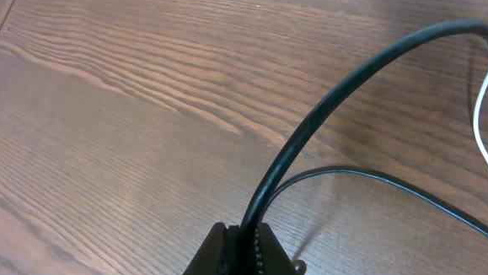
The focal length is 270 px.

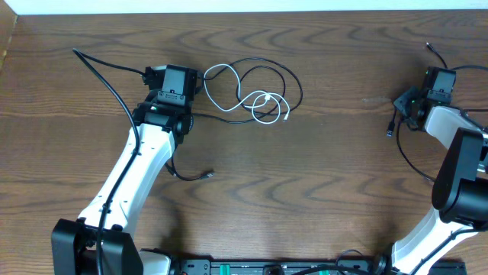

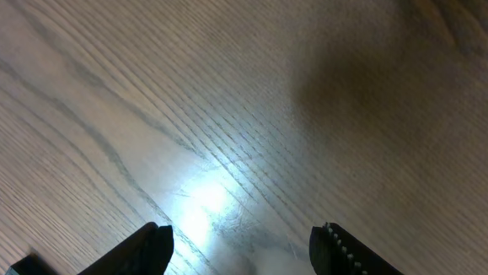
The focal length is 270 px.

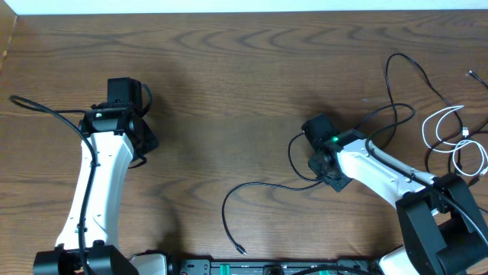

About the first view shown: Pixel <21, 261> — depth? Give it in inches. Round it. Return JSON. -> {"estimate_in": 12}
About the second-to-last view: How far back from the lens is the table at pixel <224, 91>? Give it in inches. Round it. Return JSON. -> {"estimate_in": 9}
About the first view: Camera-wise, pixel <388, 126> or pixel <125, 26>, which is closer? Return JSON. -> {"estimate": "pixel <388, 126>"}
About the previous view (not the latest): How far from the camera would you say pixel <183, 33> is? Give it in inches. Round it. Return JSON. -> {"estimate_in": 9}
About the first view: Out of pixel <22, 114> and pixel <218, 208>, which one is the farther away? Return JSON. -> {"estimate": "pixel <22, 114>"}
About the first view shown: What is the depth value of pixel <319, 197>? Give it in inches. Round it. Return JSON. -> {"estimate_in": 9}
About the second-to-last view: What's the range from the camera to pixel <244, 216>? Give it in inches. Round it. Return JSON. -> {"estimate_in": 9}
